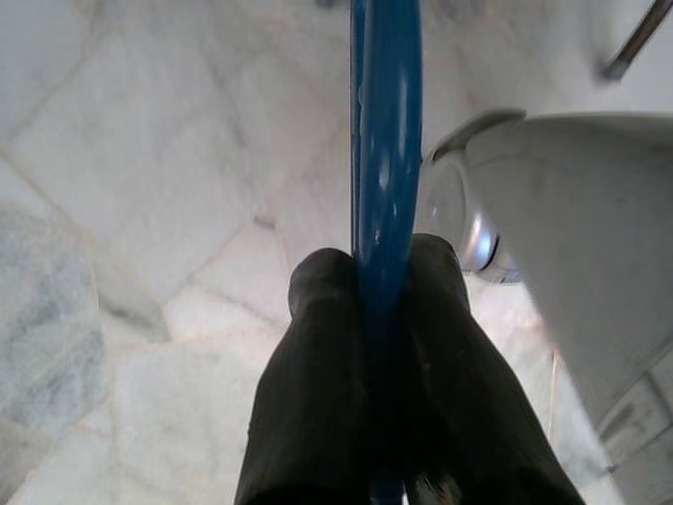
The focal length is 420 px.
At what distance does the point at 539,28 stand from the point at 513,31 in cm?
3.4

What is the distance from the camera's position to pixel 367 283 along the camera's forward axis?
71 mm

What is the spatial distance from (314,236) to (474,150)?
0.342m

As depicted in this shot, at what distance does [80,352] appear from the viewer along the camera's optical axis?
2.179 ft

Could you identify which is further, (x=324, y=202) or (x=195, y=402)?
(x=195, y=402)

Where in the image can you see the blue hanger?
(384,137)

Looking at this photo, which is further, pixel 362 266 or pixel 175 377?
pixel 175 377

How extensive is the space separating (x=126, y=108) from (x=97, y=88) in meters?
0.048

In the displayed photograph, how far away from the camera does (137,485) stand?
2.312 ft

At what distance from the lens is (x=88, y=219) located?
2.049 ft

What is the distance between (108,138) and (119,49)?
0.391 feet

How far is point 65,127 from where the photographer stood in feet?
1.945

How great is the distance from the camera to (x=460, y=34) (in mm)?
554

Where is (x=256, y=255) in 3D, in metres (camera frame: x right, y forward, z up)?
(-0.116, 0.610, -0.003)

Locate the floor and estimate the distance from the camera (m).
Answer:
(126, 158), 0.596 m

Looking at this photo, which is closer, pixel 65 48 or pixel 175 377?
pixel 65 48

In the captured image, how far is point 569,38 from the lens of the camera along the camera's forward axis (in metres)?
0.554

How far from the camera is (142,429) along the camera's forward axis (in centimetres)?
68.7

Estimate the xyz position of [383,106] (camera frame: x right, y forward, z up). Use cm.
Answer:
(0.7, 6.5, 2.2)
